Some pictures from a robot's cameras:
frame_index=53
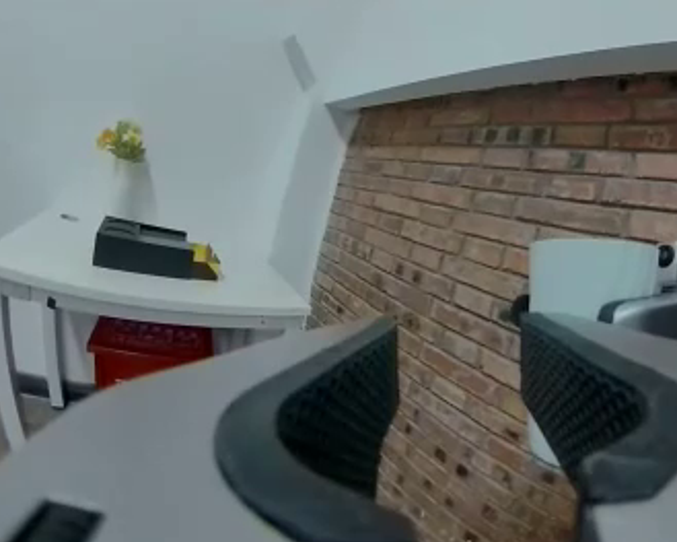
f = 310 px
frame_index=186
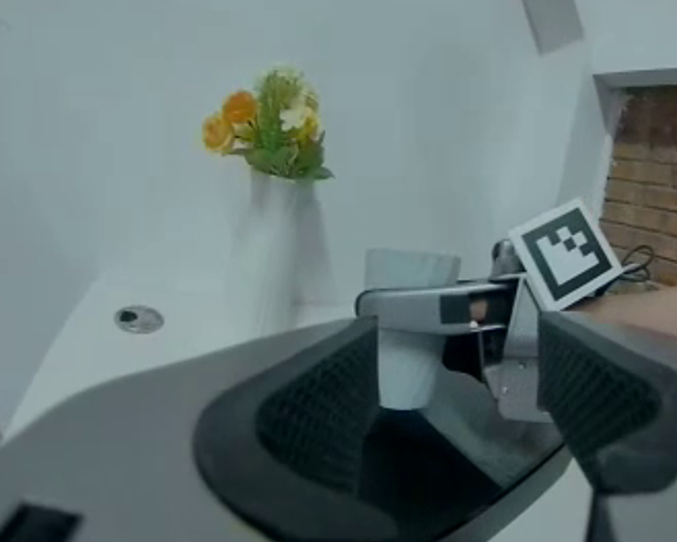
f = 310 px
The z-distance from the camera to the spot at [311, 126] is 13.5in.
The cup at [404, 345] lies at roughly 9.4in from the camera.
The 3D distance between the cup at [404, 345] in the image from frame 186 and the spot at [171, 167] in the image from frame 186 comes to 16.6in.
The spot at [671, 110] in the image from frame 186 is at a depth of 14.7in.
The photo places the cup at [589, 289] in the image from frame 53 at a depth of 4.4in.
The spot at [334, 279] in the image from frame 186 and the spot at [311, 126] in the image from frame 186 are 12.9in apart.
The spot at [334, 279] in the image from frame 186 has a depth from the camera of 24.3in.
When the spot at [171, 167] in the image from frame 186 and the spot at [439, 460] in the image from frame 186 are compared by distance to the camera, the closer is the spot at [439, 460] in the image from frame 186.
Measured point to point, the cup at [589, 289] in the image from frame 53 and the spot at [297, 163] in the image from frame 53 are 47.2in apart.
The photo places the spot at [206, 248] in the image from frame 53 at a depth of 41.5in.
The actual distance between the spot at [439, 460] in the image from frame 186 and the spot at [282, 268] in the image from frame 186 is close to 11.0in.
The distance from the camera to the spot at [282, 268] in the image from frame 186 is 16.6in.
